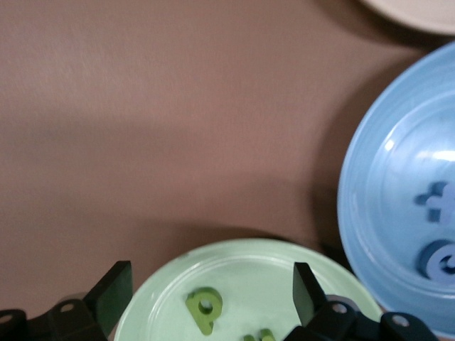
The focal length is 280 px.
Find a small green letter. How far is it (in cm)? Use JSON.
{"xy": [204, 302], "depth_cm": 20.8}
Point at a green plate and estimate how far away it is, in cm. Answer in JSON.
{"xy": [249, 270], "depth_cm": 20.4}
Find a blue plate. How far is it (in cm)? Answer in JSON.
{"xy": [397, 188], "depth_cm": 19.2}
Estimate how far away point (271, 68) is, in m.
0.190
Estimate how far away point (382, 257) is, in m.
0.194
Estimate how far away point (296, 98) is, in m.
0.192
